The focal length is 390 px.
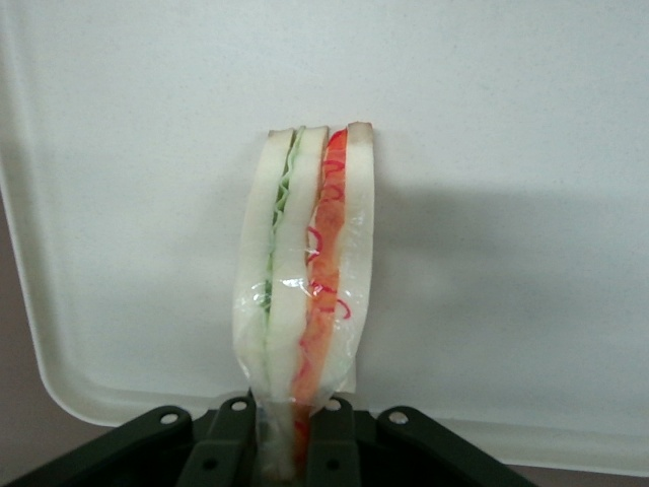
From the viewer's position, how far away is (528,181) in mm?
181

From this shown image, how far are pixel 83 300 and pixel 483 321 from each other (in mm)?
219

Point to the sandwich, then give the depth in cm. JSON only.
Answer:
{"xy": [304, 294], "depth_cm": 12.0}

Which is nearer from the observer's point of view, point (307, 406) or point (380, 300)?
point (307, 406)

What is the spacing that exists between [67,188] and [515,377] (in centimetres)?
25.7

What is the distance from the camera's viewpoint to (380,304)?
0.21 meters

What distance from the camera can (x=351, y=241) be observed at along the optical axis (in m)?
0.13

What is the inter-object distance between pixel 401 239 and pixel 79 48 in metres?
0.17

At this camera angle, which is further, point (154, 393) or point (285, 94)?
point (154, 393)

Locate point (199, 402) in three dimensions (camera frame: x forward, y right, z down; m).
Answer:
(0.235, -0.077, 0.092)

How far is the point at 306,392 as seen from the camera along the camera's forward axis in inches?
4.41

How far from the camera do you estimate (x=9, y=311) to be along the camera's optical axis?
0.23m

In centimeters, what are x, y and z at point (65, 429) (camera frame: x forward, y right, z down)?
(25.2, -16.9, 11.6)

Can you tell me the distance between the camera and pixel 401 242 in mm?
195

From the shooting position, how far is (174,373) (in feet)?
0.76

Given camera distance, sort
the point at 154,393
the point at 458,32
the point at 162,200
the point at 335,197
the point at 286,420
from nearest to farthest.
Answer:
the point at 286,420 → the point at 335,197 → the point at 458,32 → the point at 162,200 → the point at 154,393

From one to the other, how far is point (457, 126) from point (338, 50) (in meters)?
0.06

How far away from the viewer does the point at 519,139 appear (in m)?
0.17
